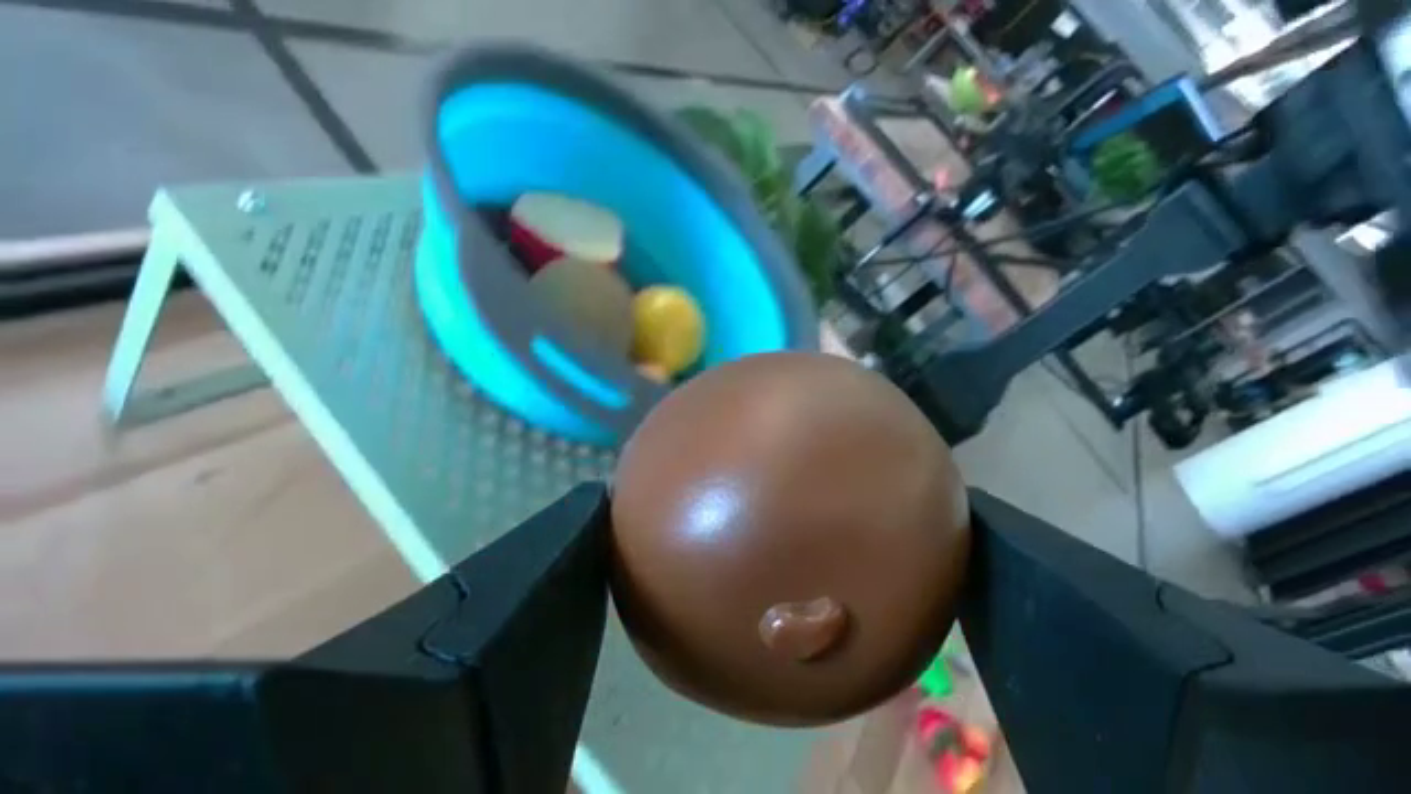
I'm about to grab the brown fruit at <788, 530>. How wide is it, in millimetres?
45 millimetres

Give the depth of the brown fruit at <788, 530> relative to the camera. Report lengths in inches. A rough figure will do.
3 inches

